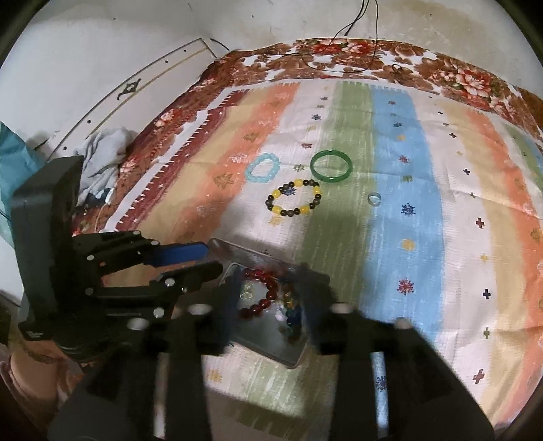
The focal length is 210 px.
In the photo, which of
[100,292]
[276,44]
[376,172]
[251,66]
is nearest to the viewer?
[100,292]

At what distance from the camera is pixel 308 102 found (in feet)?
1.592

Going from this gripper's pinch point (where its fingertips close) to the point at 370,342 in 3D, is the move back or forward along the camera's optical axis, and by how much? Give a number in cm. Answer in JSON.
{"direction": "back", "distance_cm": 7.2}

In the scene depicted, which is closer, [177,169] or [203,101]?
[177,169]

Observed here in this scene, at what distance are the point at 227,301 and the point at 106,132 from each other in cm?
77.8

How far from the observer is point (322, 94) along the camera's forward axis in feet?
1.624

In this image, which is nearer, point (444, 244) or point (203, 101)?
point (444, 244)

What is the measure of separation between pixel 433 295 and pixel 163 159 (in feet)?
2.110

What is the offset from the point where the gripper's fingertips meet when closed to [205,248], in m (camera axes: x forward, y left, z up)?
(0.053, 0.061, 0.010)

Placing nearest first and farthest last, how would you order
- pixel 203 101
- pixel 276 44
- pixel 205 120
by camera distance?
pixel 205 120
pixel 203 101
pixel 276 44

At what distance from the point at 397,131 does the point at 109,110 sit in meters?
1.002

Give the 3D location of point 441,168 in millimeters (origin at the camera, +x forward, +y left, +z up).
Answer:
(277, -309, 93)

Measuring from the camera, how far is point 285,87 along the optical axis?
57.1cm

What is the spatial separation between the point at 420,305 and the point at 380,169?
0.225 meters

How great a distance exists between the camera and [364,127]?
382 millimetres

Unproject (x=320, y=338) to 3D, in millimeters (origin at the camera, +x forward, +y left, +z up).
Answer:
(64, -17, -42)

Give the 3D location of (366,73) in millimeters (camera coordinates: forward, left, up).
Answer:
(541, -332, 511)

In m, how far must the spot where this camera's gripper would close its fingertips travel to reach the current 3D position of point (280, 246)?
0.153

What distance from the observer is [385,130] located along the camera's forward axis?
0.362 meters

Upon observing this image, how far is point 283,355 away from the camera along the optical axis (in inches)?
7.81

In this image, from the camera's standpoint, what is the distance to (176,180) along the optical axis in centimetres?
42.9

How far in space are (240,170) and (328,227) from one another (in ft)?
0.666

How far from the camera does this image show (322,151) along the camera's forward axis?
36.6 cm

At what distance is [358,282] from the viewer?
0.229 m

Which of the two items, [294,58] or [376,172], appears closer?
[376,172]

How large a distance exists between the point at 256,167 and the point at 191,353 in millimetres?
356

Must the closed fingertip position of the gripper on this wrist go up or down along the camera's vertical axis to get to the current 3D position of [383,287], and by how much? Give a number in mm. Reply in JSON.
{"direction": "down", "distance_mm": 44}
